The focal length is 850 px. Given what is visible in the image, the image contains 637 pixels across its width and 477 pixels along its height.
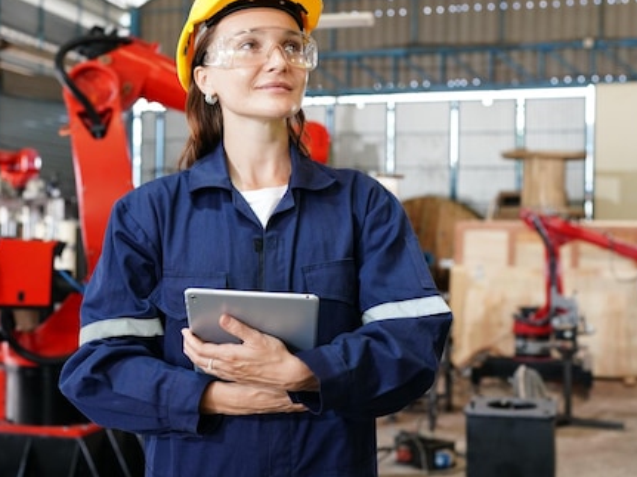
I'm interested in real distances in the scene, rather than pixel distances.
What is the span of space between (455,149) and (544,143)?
170cm

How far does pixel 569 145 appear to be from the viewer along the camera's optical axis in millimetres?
16324

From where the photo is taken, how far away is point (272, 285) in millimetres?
1730

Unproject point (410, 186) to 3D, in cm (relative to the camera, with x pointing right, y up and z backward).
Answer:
(184, 104, -1713)

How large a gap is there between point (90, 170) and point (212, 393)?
2.89 m

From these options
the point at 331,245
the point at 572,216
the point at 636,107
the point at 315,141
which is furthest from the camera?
the point at 636,107

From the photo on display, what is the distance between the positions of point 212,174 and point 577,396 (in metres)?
7.47

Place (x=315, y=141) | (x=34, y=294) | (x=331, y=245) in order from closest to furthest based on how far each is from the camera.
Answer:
1. (x=331, y=245)
2. (x=34, y=294)
3. (x=315, y=141)

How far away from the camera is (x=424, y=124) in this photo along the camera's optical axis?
17.1m

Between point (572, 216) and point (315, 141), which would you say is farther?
point (572, 216)

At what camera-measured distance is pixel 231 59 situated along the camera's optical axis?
5.94ft

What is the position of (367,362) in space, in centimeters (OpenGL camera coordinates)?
(9, -24, -163)

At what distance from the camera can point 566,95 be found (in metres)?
16.3

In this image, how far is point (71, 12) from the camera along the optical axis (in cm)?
1638

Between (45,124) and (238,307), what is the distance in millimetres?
14514

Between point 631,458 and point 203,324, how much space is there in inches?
214

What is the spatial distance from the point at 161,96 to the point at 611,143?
10771 millimetres

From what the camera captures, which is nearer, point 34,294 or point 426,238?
point 34,294

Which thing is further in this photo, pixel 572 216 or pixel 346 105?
pixel 346 105

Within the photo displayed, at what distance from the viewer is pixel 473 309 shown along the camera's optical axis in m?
9.69

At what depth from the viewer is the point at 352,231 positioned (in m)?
1.80

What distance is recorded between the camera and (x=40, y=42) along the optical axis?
15.4 m

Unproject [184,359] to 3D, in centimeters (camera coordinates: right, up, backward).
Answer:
(-28, -25, -177)
